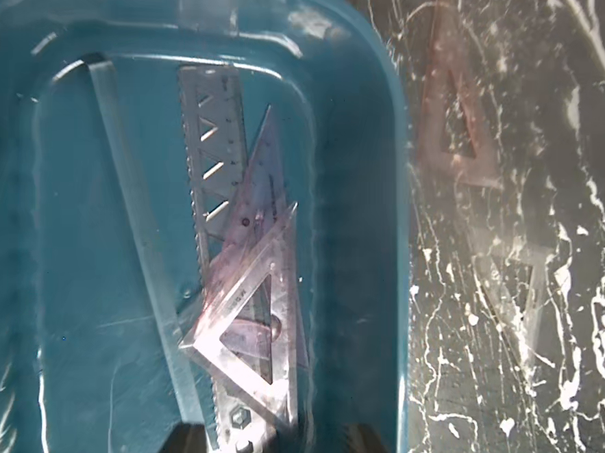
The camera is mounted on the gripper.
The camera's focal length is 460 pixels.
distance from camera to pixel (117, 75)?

20.4cm

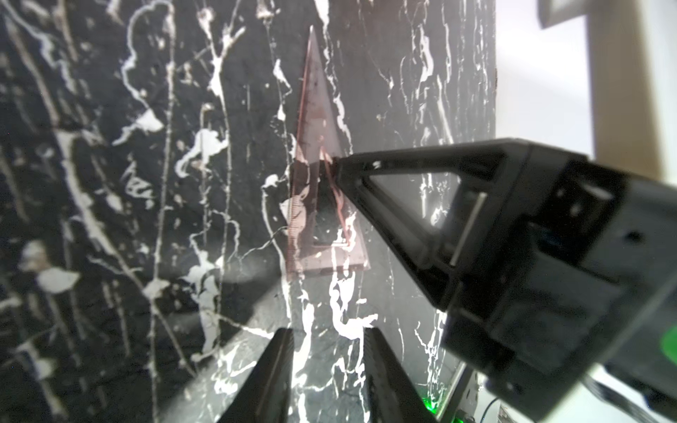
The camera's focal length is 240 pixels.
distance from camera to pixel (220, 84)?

9.2cm

